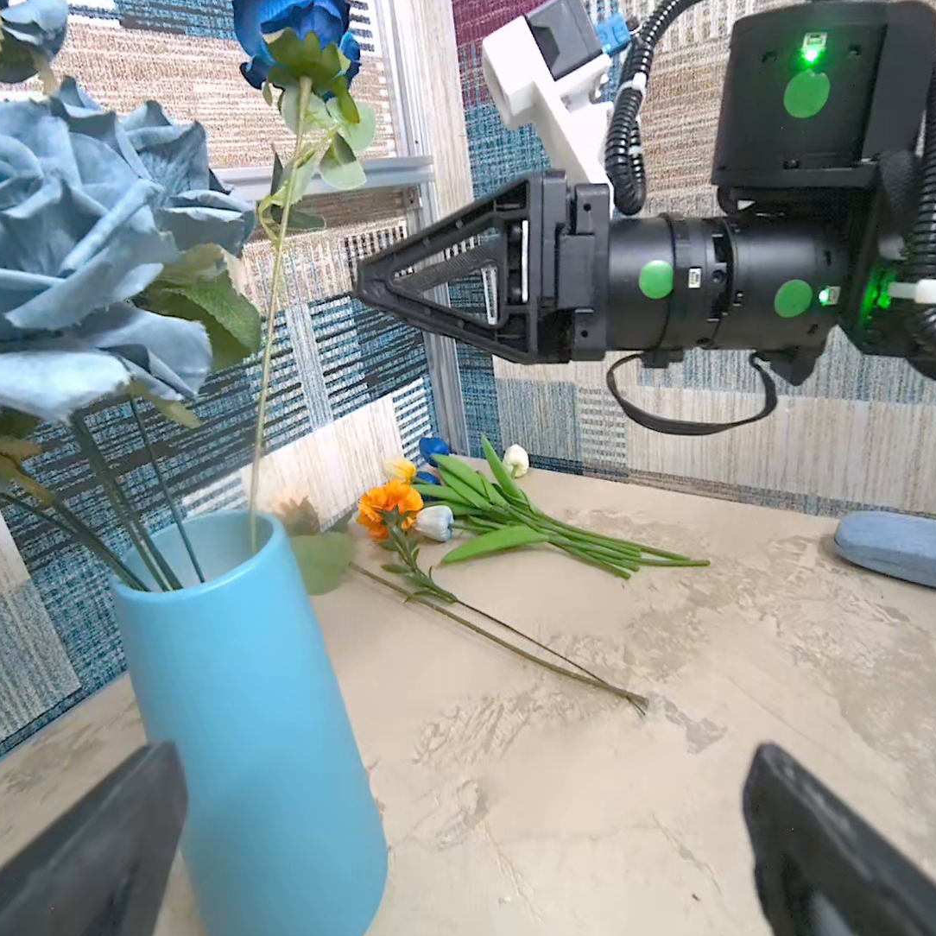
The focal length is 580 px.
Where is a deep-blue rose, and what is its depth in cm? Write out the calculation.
Position in the image: (296, 6)
Endpoints: (237, 38), (349, 19)
Size in pixels = sqrt((349 - 237)**2 + (38 - 19)**2) = 114 px
Real size ~ 4.9 cm
Depth = focal length * real size / size in pixels = 580 * 4.9 / 114 = 24.9 cm
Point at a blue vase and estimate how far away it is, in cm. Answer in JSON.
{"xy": [227, 658], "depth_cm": 23.7}
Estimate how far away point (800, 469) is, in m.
0.656
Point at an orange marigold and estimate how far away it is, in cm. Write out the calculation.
Position in the image: (395, 496)
Endpoints: (359, 522), (419, 495)
Size in pixels = sqrt((419 - 359)**2 + (522 - 495)**2) = 66 px
Real size ~ 7.5 cm
Depth = focal length * real size / size in pixels = 580 * 7.5 / 66 = 65.9 cm
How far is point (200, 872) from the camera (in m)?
0.270
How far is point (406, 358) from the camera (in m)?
0.857
